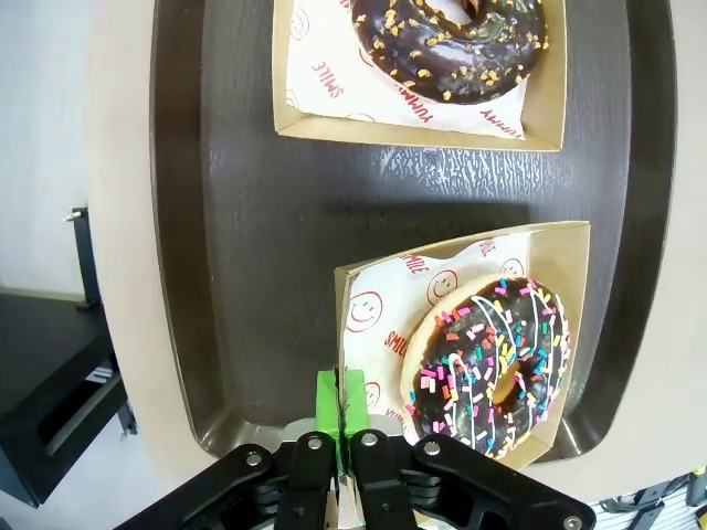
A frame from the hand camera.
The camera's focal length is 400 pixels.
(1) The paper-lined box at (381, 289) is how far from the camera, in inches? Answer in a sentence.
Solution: In this image, the depth of the paper-lined box at (381, 289) is roughly 6.2 in.
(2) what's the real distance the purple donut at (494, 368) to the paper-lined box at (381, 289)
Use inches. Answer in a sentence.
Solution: The Euclidean distance from the purple donut at (494, 368) to the paper-lined box at (381, 289) measures 2.4 in.
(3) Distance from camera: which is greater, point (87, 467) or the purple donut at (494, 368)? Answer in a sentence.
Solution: Comparing the purple donut at (494, 368) and point (87, 467), the more distant object is point (87, 467).
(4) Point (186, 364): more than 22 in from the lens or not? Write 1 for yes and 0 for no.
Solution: 0
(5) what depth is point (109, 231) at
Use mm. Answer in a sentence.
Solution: The camera sees point (109, 231) at a depth of 224 mm.
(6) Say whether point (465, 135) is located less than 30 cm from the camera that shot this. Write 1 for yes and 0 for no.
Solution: 1
